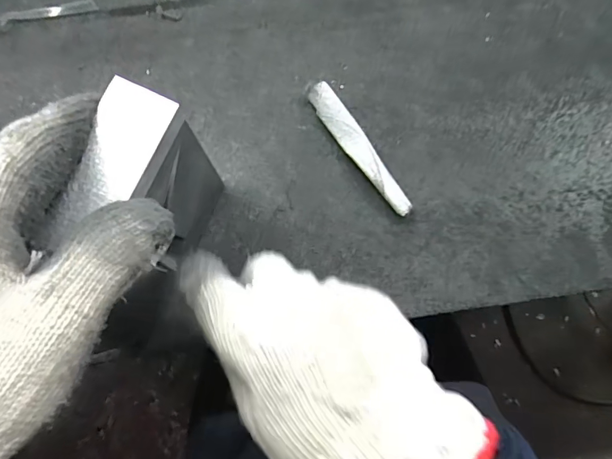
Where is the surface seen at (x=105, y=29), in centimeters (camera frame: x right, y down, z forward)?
(-16.3, -16.3, 34.5)

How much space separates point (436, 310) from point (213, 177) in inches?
7.32

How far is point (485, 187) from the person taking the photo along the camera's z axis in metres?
0.329

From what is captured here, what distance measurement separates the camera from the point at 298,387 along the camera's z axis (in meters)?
0.169

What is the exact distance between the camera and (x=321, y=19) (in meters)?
0.351

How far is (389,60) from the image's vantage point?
1.129ft

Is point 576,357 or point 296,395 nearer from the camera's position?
point 296,395

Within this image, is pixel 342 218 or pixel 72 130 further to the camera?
pixel 342 218

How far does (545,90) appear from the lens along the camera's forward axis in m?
0.343

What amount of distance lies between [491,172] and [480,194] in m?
0.020

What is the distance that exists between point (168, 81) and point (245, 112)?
0.219 feet

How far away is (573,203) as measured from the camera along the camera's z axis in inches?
12.91

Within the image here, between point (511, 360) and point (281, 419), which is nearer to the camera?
point (281, 419)

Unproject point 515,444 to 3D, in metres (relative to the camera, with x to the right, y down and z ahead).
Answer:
(0.100, 0.103, 0.202)

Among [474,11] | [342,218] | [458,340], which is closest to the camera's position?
[342,218]

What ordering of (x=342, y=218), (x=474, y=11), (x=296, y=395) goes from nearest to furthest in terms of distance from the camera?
(x=296, y=395) → (x=342, y=218) → (x=474, y=11)

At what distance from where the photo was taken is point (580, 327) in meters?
1.065

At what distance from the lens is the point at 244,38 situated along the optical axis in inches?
13.60

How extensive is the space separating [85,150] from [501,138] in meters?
0.294

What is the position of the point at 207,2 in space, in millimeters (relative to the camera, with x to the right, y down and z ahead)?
(-81, -188, 351)

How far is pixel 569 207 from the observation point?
1.074 ft

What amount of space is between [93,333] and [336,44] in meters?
0.286

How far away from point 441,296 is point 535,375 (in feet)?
3.067
